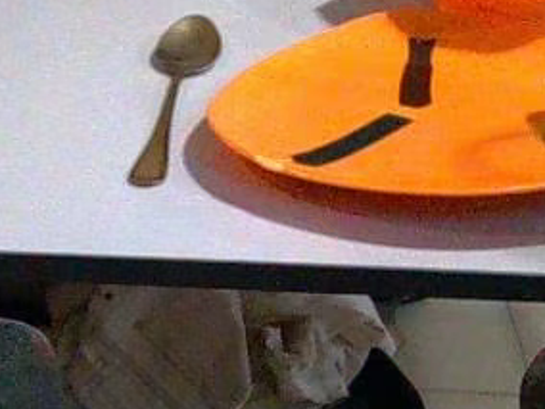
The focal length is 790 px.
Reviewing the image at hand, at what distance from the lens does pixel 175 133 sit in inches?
16.63

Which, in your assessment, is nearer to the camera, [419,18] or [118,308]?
[419,18]

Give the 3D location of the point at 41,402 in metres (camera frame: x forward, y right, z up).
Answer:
(0.093, -0.029, -0.024)

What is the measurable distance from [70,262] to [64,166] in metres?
0.074

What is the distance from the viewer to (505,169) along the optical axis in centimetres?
37.4

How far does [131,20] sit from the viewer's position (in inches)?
21.65

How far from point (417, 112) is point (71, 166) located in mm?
184

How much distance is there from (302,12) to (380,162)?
0.717ft

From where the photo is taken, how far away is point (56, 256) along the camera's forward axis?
0.338 m

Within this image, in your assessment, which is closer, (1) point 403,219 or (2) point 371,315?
(1) point 403,219

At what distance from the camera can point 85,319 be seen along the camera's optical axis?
2.724 feet

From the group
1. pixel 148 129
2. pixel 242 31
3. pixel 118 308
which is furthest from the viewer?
pixel 118 308

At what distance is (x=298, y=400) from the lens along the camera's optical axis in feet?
2.717

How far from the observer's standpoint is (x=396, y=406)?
2.885 feet

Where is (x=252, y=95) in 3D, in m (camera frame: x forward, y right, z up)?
(0.432, -0.011, 0.058)

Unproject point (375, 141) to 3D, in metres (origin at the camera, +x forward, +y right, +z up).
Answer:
(0.403, 0.051, 0.031)

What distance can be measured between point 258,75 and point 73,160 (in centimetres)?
11.5

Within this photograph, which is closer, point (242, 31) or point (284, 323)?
point (242, 31)

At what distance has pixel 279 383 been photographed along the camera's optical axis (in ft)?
2.723

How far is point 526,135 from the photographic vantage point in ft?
1.322

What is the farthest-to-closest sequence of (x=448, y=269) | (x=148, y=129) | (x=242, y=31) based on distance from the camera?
(x=242, y=31) → (x=148, y=129) → (x=448, y=269)

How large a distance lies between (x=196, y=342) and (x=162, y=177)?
1.460 feet

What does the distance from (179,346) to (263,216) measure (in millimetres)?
469
